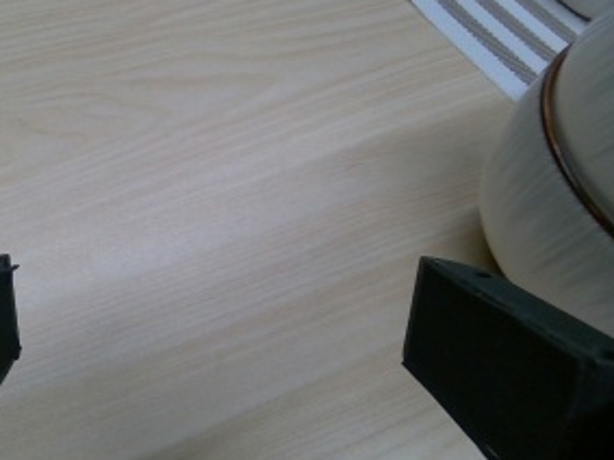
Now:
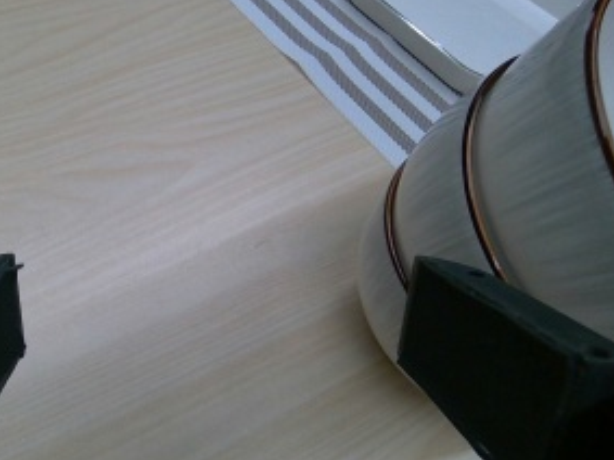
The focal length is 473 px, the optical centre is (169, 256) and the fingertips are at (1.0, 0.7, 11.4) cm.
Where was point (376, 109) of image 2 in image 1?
[485, 32]
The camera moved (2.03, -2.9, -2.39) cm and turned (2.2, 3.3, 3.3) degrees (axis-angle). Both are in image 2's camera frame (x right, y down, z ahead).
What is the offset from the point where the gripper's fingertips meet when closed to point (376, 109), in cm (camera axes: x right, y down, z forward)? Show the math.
Match in image 1: (485, 32)
Lens distortion: small
With the camera's turn undone = (485, 32) rotated by (-2.2, -3.3, -3.3) degrees = (430, 45)
Shift in y = 45 - 109 = -64 px
Pixels from centre = 45 - 256 = -211 px
Depth = (focal length * move down - pixels from centre * move ahead) / shift = (473 * (-2.9) - (-211) * (-2.39)) / (-64) = (-1371.7 - 504.29) / (-64) = -1875.99 / (-64) = 29.3 cm
Right of the camera = (x - centre x) * depth / focal length = (376 - 169) * 29.3 / 473 = 12.8 cm
Down from the camera = (y - centre y) * depth / focal length = (109 - 256) * 29.3 / 473 = -9.1 cm
Offset = (right, down, depth) - fingertips = (12.8, -9.1, 29.3) - (1.0, 0.7, 11.4) = (11.8, -9.8, 17.9) cm
Between the fingers? no
